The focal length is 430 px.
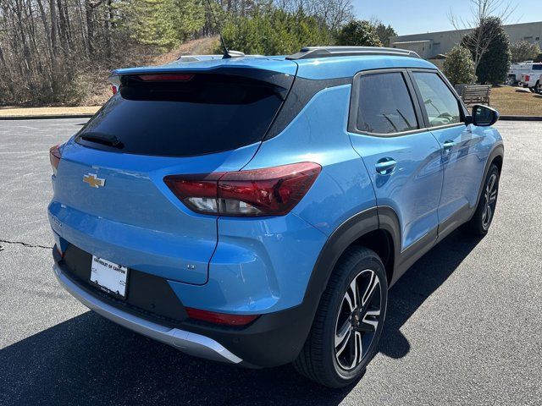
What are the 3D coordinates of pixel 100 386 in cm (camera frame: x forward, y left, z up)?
(247, 97, -105)

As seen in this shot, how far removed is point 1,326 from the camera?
3.07 m

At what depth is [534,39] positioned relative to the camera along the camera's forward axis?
2363 inches

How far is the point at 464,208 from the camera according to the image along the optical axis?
3.87 metres

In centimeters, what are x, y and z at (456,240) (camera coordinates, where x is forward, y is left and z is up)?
(468, -201, -41)

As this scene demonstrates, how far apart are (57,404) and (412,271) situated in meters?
2.97

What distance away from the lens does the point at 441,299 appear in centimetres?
345

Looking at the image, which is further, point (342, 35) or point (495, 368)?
point (342, 35)

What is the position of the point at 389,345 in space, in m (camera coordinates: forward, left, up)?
(2.86, -0.78, -0.94)

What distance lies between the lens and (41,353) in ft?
9.13

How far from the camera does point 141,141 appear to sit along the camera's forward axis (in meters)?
2.15

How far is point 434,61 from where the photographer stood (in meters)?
41.2

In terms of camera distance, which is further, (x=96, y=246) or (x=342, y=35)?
(x=342, y=35)

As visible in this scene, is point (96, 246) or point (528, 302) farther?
point (528, 302)

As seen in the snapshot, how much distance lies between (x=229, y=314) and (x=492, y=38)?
26.9 metres

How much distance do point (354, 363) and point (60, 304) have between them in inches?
89.6

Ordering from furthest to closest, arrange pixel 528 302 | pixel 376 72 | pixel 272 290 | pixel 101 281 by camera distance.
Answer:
pixel 528 302 > pixel 376 72 > pixel 101 281 > pixel 272 290

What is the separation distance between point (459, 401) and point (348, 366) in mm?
614

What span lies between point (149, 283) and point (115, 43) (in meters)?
31.5

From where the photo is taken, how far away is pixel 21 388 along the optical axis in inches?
97.3

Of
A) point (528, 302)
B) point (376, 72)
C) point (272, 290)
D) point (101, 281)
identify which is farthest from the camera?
point (528, 302)

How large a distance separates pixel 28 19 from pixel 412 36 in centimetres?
6108

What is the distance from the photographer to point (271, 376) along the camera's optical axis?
8.48 ft
